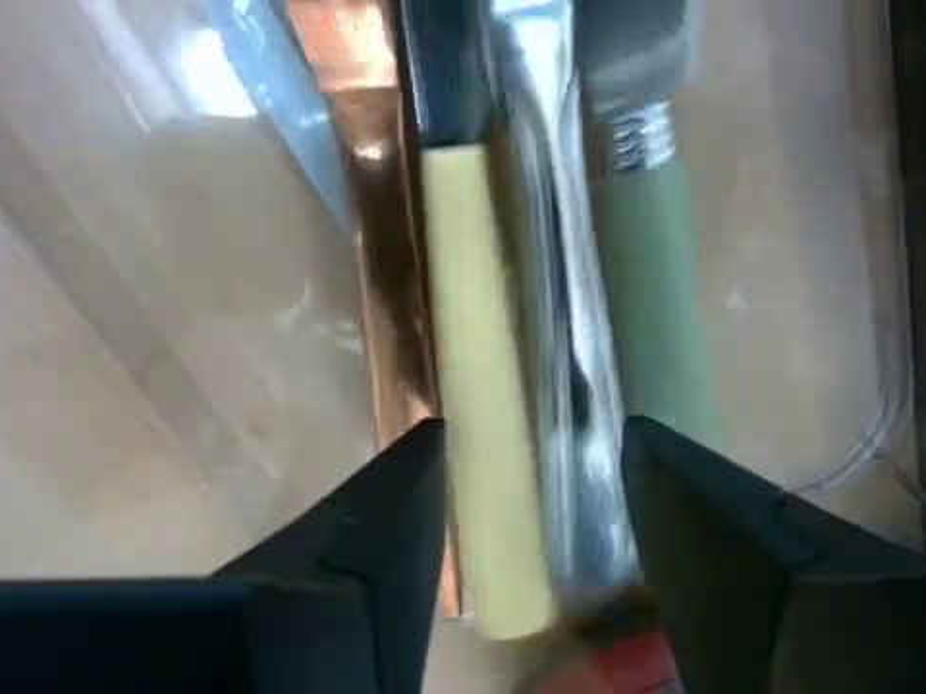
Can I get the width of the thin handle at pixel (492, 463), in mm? about 14 mm
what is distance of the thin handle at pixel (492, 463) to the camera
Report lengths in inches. about 4.3 in
